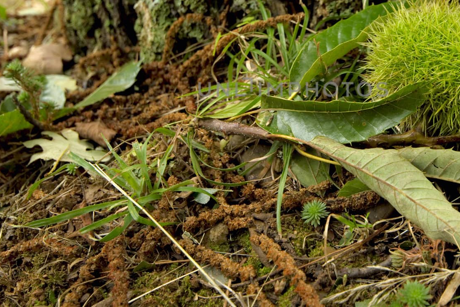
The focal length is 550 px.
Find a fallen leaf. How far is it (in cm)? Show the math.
Position in the image: (63, 147)
Opposite edges: (24, 144), (105, 153)
Span in the image = √((105 - 24)² + (153 - 144)²) = 81 px
Actual span ≈ 5.1 cm
Distance = focal length · actual span / span in the image = 550 · 5.1 / 81 = 34.6 cm
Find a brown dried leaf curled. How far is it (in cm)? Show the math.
Position in the image: (95, 132)
Opposite edges: (74, 126), (114, 137)
Span in the image = √((114 - 74)² + (137 - 126)²) = 41 px
Actual span ≈ 2.6 cm
Distance = focal length · actual span / span in the image = 550 · 2.6 / 41 = 34.9 cm
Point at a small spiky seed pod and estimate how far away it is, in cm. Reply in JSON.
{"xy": [458, 66], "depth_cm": 26.2}
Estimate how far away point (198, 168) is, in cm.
29.8
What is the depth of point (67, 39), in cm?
47.0
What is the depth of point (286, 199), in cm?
28.3
